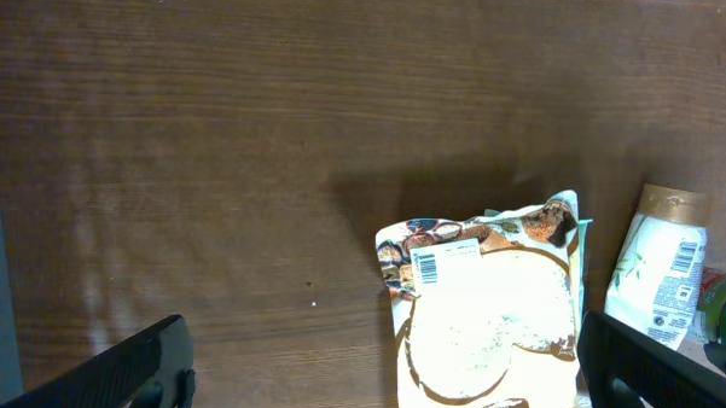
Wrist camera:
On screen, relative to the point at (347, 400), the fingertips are higher.
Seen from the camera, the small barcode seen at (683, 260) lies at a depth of 31 cm.
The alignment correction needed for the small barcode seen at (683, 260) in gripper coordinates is 24 cm to the right and 11 cm down.
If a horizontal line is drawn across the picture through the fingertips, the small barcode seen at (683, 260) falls above it.
